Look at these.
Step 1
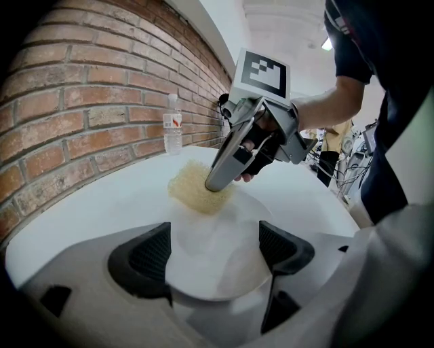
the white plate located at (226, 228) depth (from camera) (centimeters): 12
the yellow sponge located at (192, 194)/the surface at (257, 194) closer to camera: yellow sponge located at (192, 194)
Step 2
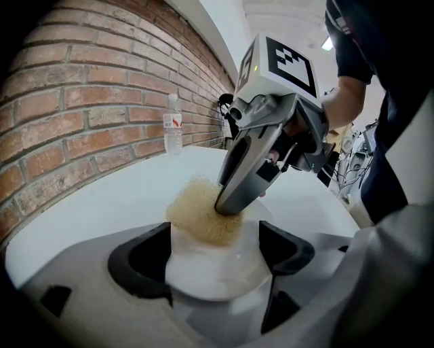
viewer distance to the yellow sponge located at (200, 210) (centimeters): 12
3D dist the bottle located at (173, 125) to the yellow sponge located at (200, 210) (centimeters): 34
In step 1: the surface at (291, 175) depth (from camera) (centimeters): 29
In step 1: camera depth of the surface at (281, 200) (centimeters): 18
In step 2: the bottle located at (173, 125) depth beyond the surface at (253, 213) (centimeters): 18
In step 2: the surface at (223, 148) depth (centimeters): 127
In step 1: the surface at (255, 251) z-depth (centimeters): 9
